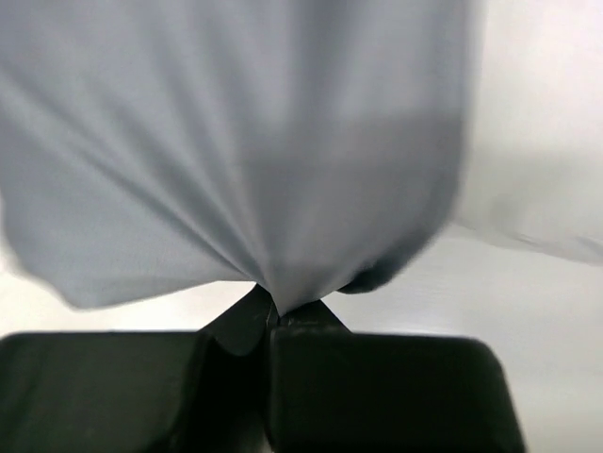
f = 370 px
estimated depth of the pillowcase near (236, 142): 215 millimeters
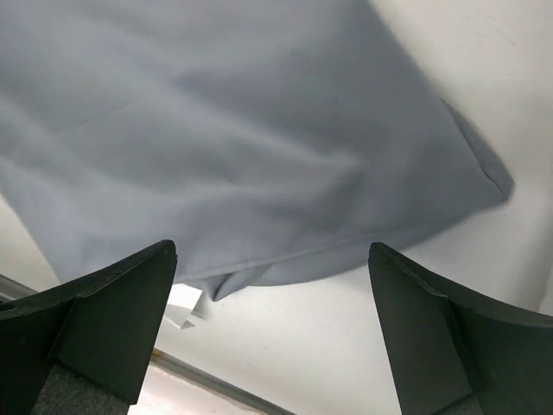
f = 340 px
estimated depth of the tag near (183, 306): 304 millimeters
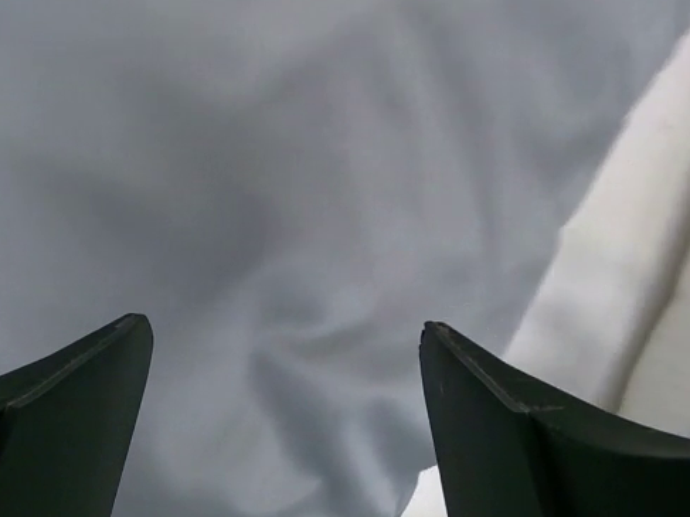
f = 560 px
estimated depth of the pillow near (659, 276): 497 millimeters
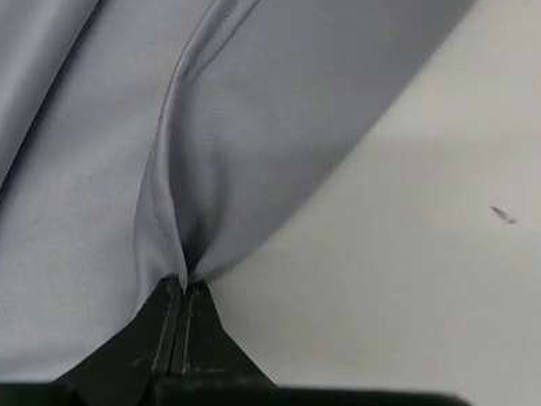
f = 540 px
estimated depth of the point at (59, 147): 169 millimeters
